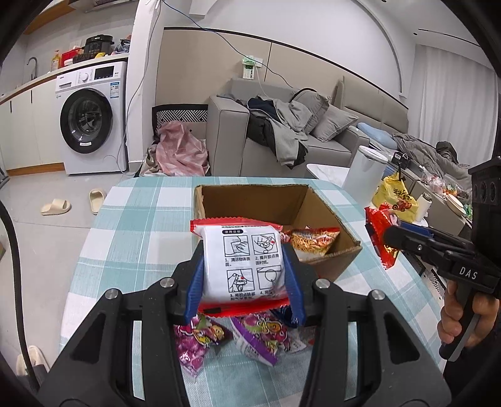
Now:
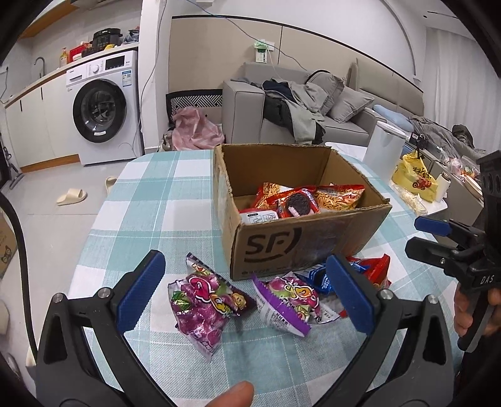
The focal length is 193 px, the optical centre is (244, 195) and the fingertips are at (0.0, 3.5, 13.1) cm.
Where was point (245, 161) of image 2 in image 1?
[223, 201]
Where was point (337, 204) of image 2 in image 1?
[311, 247]
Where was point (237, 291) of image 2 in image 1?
[216, 323]
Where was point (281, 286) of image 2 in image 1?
[254, 322]
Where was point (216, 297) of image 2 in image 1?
[198, 331]
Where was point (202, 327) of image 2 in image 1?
[186, 354]
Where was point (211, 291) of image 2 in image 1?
[193, 327]
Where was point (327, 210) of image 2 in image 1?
[301, 252]
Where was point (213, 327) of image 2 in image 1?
[196, 355]
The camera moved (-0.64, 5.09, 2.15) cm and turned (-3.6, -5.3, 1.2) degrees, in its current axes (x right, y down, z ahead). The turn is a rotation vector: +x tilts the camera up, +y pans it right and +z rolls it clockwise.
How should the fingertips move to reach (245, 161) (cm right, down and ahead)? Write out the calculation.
Match in image 1: (223, 201)
Lens distortion: small
Corrected for the turn = (223, 201) rotated by (3.6, 5.3, -1.2) degrees = (241, 189)
Disparity in y = 189 - 161 = 28 px
Pixels from centre = 189 - 195 = -6 px
Depth = (focal length * move down - pixels from centre * move ahead) / disparity = (193 * 5.09 - (-6) * 2.15) / 28 = (982.37 - (-12.9)) / 28 = 995.27 / 28 = 35.5 cm
Right of the camera = (x - centre x) * depth / focal length = (245 - 244) * 35.5 / 193 = 0.2 cm
Down from the camera = (y - centre y) * depth / focal length = (161 - 195) * 35.5 / 193 = -6.3 cm
From the fingertips = (right, down, depth) - fingertips = (0.2, -6.3, 35.5) - (0.0, 3.5, 13.1) = (0.2, -9.8, 22.4) cm
Between the fingers? no
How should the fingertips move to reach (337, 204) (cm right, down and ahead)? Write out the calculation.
Match in image 1: (311, 247)
Lens distortion: small
Corrected for the turn = (311, 247) rotated by (3.6, 5.3, -1.2) degrees = (332, 234)
Disparity in y = 234 - 204 = 30 px
Pixels from centre = 234 - 195 = 39 px
Depth = (focal length * move down - pixels from centre * move ahead) / disparity = (193 * 5.09 - 39 * 2.15) / 30 = (982.37 - 83.85) / 30 = 898.52 / 30 = 30.0 cm
Right of the camera: about 15.7 cm
Down from the camera: about 1.6 cm
From the fingertips = (right, down, depth) - fingertips = (15.7, 1.6, 30.0) - (0.0, 3.5, 13.1) = (15.7, -1.9, 16.9) cm
Between the fingers? no
